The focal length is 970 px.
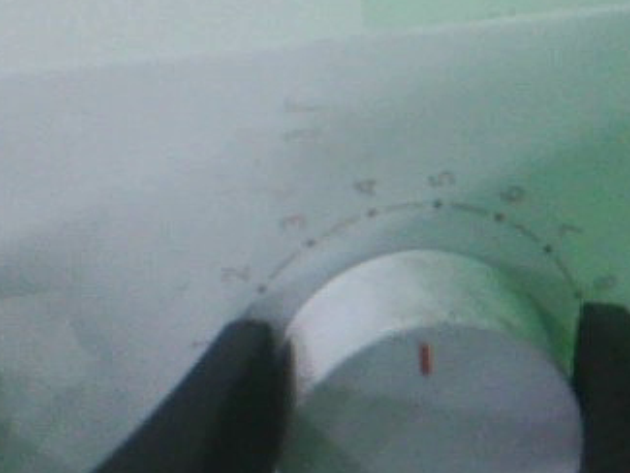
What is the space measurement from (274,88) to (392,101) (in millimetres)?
13

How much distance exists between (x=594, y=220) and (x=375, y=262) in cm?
2.7

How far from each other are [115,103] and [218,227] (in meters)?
0.02

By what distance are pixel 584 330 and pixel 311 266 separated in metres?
0.03

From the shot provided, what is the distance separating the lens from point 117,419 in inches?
4.89

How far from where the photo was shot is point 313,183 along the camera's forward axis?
0.368ft

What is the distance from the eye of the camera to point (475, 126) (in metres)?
0.11

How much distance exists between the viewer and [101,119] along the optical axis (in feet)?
0.35

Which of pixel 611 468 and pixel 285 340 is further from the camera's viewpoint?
pixel 285 340

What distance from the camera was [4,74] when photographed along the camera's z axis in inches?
4.14

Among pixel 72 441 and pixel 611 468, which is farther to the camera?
pixel 72 441

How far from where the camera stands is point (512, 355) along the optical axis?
104 mm

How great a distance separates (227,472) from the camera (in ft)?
0.33

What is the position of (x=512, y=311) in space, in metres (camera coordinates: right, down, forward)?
(0.022, 0.008, 0.109)

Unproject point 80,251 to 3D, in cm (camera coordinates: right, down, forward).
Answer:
(-2.6, 0.1, 11.4)

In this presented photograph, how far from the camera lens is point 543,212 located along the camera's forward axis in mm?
114

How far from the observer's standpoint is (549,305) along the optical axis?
120 mm

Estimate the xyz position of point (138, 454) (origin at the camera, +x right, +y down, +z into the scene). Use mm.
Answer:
(-15, 18, 88)

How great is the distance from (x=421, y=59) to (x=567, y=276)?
3.3 centimetres

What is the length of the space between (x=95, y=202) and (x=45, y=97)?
13mm
